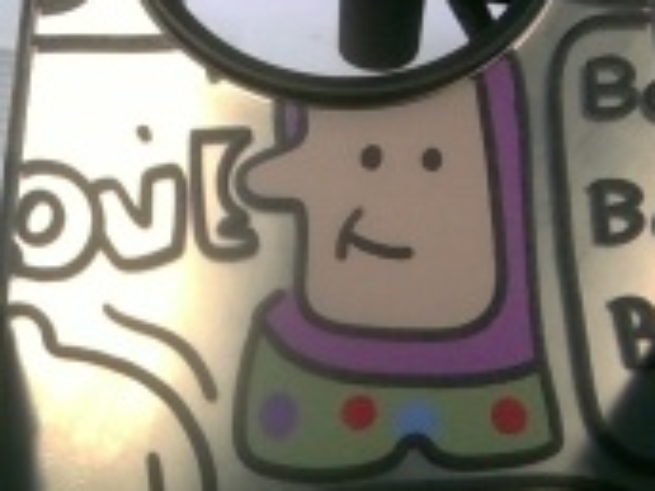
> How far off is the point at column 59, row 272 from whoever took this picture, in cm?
Somewhere near 8.3 cm.
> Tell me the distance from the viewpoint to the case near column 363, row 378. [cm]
Estimated at 8.3 cm.
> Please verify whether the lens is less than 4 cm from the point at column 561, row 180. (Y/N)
N
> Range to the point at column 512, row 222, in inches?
Close to 3.5 in.
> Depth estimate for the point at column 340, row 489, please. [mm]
It's about 80 mm away.
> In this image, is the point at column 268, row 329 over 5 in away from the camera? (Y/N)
N
